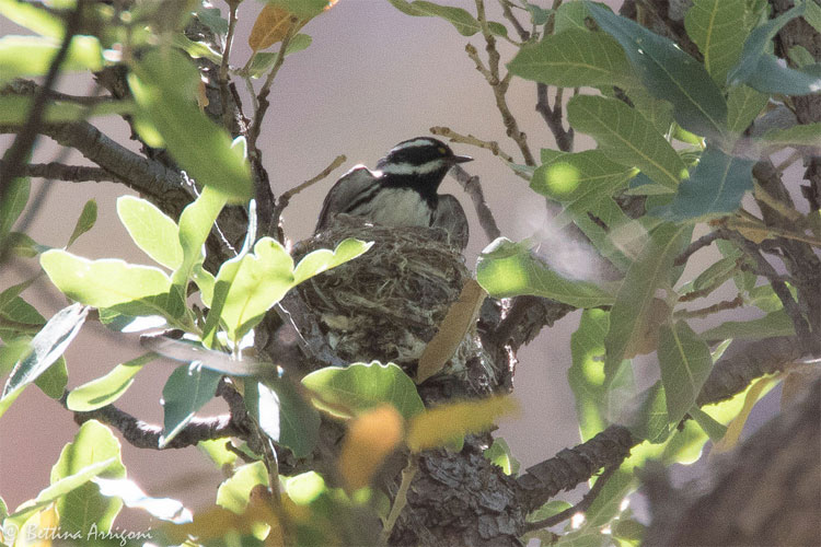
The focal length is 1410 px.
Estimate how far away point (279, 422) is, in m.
0.32
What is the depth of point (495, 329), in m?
0.50
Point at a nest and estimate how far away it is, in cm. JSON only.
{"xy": [386, 292], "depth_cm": 54.0}
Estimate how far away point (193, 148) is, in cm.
27.2
